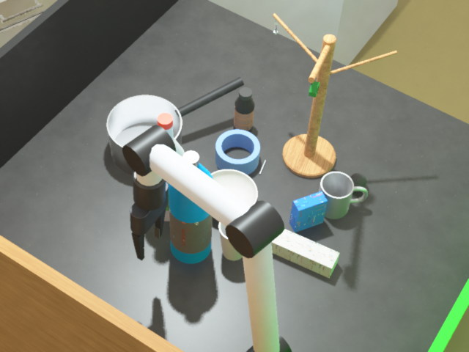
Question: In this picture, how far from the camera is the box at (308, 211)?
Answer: 182 cm

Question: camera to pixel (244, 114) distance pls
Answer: 197 cm

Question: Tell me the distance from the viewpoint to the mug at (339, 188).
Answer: 191 cm

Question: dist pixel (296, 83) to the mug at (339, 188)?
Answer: 36 cm

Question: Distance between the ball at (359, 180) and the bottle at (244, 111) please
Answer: 31 cm

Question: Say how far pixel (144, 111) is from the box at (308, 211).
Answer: 47 cm

